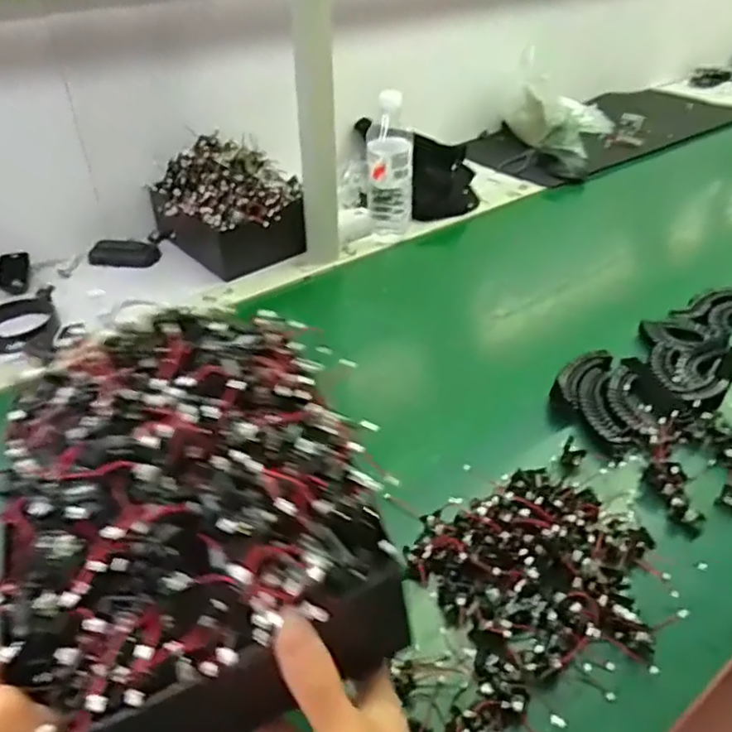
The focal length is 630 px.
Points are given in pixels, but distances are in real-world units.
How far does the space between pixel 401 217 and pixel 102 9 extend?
1.661 feet

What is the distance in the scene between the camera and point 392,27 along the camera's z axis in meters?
1.160

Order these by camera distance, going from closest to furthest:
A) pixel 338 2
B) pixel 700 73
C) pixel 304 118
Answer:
pixel 304 118 < pixel 338 2 < pixel 700 73

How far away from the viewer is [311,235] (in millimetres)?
965

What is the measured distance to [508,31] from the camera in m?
1.329

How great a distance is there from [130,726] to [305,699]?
0.118 meters

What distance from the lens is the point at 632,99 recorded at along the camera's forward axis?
1.624m

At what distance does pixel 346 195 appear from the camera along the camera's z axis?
114.6 cm

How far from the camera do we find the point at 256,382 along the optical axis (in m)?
0.372

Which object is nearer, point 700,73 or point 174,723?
point 174,723

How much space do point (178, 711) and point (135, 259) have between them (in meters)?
0.795

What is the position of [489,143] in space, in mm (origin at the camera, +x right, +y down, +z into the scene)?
(279, -501, 1424)

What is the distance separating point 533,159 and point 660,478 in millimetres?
867

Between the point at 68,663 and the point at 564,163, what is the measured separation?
1.244 meters

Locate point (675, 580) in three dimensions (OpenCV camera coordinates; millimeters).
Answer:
(269, 187, 550)

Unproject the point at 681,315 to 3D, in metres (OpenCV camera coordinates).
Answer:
(0.415, -0.066, 0.830)

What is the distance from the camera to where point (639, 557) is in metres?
0.562

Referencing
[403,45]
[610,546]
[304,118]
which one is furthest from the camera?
[403,45]

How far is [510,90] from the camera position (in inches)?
56.30

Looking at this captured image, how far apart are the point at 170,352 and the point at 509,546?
327 millimetres

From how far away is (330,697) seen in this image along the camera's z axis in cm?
27.4

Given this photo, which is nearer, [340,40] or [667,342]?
[667,342]

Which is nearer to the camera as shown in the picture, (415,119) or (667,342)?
(667,342)
